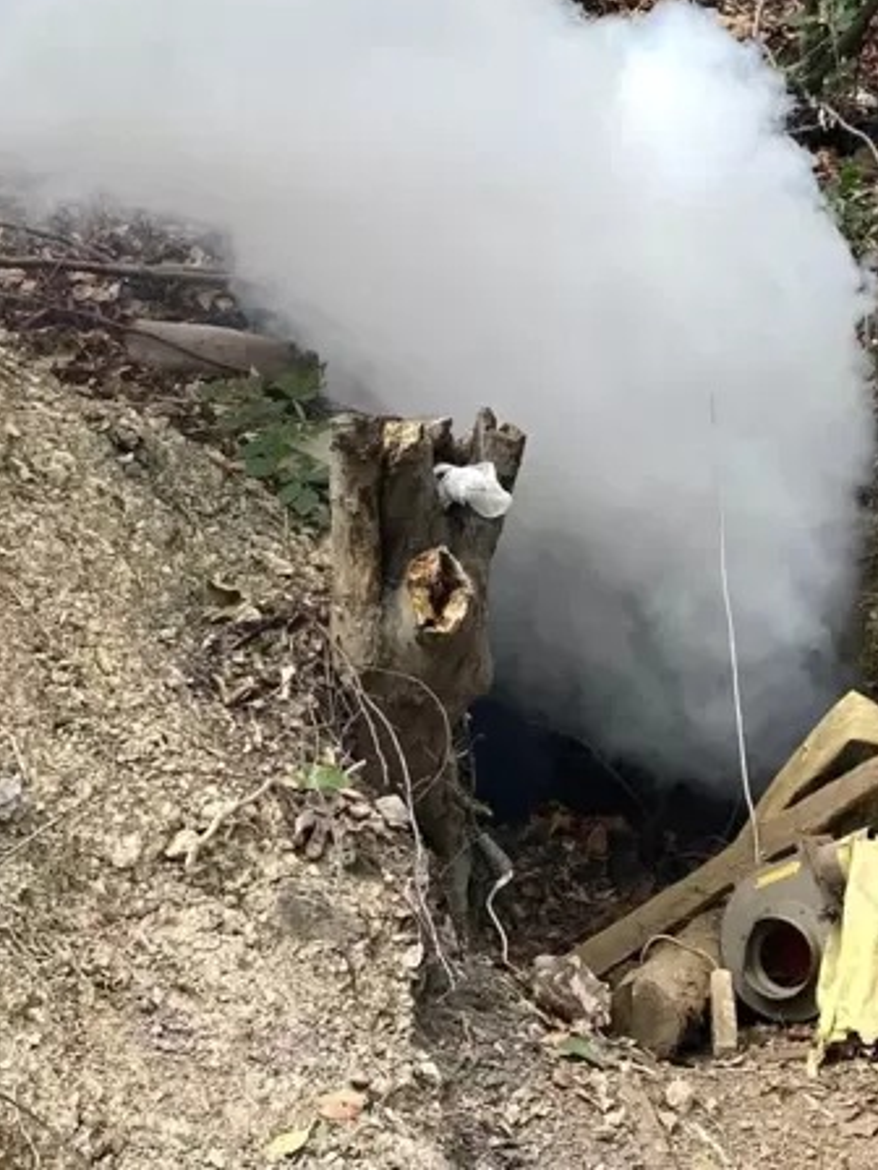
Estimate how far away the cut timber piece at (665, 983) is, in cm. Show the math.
Opposite edges: (720, 913), (612, 1029)
Actual span ≈ 37.6 cm
Apparent span = √((720 - 612)² + (1029 - 913)²) = 158 px
Focal length ≈ 1500 px
Depth = focal length · actual span / apparent span = 1500 · 37.6 / 158 = 357.0 cm
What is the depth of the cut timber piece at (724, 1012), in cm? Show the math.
Opposite edges: (722, 967), (726, 1056)
Actual span ≈ 21.0 cm
Apparent span = √((726 - 722)² + (1056 - 967)²) = 89 px
Depth = focal length · actual span / apparent span = 1500 · 21.0 / 89 = 353.9 cm
